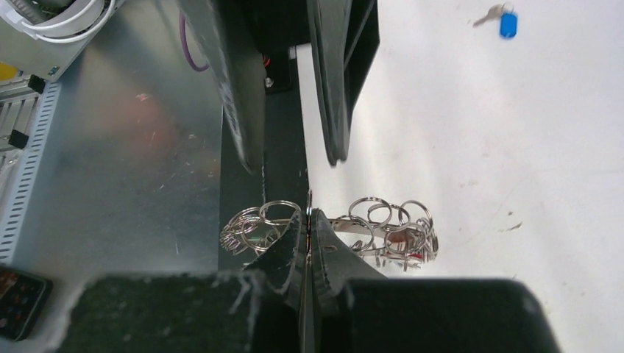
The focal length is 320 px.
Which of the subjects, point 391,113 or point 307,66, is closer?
point 391,113

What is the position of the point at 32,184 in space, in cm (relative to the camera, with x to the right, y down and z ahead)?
(-46.7, 0.8, 52.5)

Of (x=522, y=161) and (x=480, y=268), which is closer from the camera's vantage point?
(x=480, y=268)

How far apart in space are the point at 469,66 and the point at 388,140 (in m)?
0.17

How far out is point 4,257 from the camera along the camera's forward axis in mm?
478

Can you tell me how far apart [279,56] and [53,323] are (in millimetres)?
501

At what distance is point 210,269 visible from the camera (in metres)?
0.41

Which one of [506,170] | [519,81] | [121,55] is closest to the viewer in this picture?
[506,170]

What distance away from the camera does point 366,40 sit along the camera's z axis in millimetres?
158

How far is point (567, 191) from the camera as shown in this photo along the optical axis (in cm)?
36.2

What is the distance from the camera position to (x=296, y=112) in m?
0.48

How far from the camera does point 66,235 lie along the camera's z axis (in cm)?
47.2

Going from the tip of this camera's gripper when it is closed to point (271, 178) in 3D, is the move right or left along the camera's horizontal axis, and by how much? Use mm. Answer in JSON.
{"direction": "left", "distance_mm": 55}

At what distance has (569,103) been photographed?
15.85 inches

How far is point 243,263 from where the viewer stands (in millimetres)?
401

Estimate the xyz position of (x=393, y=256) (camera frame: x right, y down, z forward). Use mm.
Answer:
(92, 88, 362)

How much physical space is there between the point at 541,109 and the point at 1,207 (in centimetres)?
82.6

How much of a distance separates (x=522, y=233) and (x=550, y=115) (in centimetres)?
16.5

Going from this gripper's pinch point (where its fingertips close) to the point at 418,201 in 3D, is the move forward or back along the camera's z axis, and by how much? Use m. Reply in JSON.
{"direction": "forward", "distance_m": 0.241}

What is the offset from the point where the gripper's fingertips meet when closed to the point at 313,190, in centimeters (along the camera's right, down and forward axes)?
(0.2, -0.2, 27.2)

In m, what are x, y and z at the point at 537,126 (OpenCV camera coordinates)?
(0.285, -0.066, 0.399)

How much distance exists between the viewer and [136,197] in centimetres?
47.3

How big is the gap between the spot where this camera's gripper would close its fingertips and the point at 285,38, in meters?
0.10

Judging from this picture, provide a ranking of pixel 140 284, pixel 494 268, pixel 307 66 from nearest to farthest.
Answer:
pixel 140 284 → pixel 494 268 → pixel 307 66

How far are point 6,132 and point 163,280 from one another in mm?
743

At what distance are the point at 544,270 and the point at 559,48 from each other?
1.021 ft

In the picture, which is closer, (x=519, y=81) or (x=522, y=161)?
(x=522, y=161)
